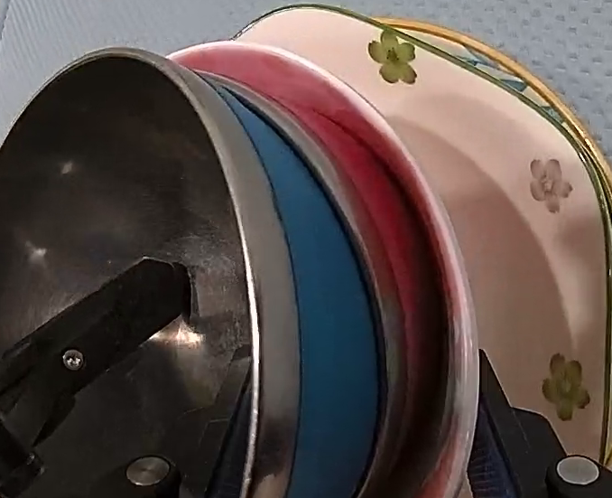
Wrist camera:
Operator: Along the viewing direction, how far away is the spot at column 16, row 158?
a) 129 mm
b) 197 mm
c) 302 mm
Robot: a
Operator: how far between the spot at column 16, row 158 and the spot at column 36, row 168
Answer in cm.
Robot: 0.6 cm
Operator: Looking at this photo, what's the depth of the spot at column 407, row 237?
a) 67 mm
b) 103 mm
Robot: b
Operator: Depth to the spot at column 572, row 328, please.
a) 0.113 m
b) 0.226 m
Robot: a
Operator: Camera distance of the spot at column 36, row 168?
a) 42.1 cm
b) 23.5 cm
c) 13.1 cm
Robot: c
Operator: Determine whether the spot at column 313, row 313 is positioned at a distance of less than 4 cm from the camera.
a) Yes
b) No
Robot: b
